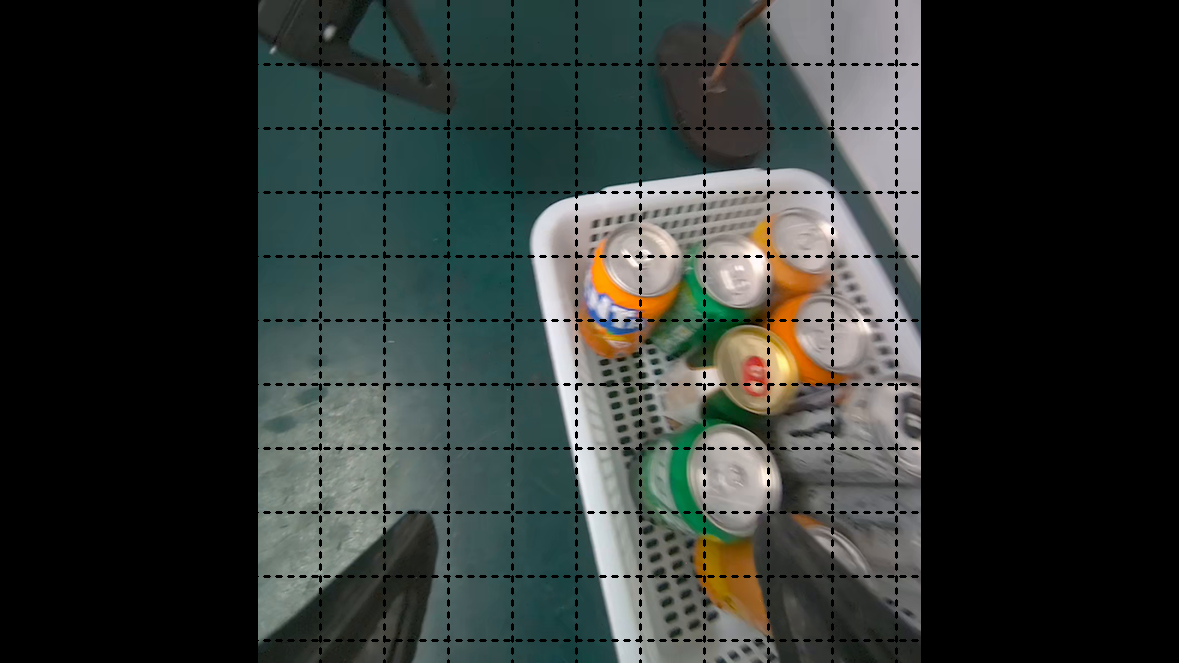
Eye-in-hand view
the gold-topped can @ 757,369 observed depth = 23.7 centimetres
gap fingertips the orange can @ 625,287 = 16.7 centimetres
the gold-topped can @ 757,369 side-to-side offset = Right 10.7 centimetres
